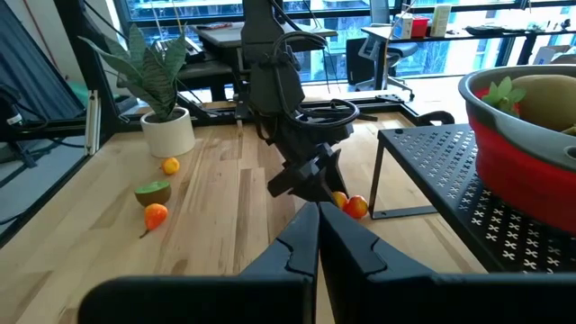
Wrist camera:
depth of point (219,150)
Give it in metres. 0.615 m
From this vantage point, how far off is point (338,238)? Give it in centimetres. 7.6 cm
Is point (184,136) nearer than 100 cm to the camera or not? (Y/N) Y
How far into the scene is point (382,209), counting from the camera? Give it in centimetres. 43.6 cm
